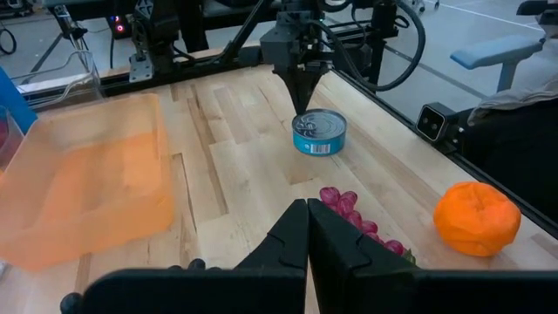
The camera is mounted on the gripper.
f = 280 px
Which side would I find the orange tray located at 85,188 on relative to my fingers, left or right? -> Pretty sure it's left.
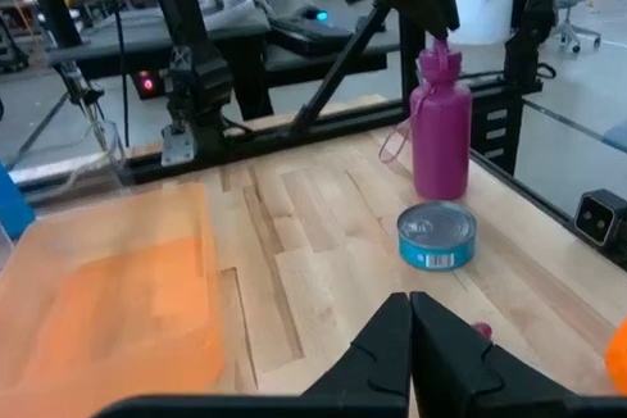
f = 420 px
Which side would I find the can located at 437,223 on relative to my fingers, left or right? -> Pretty sure it's right.
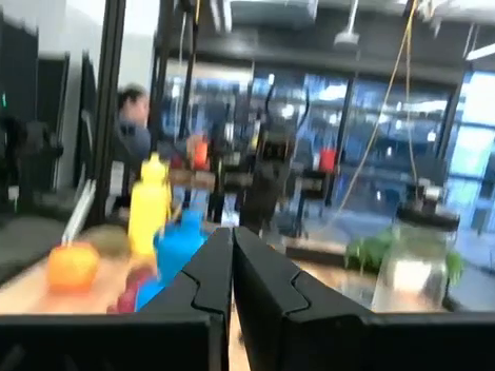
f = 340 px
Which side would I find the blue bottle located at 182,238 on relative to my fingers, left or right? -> Pretty sure it's left.
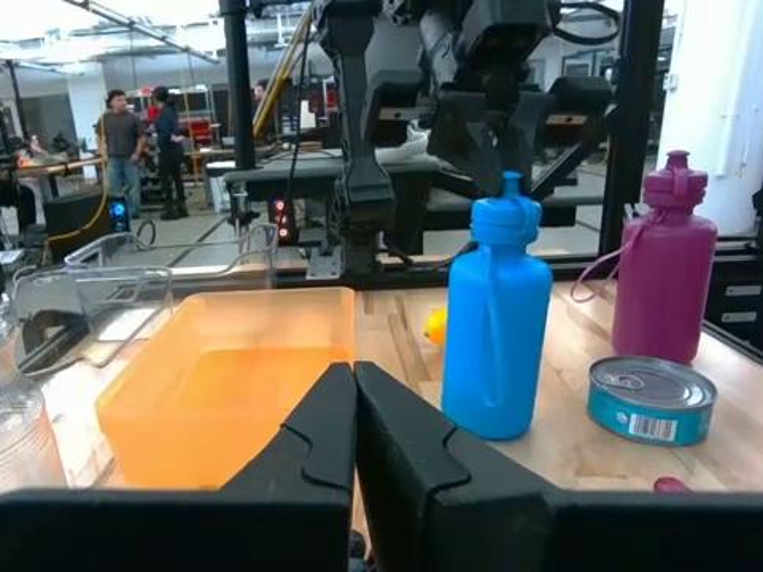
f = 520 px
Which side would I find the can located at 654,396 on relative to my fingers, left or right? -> Pretty sure it's right.
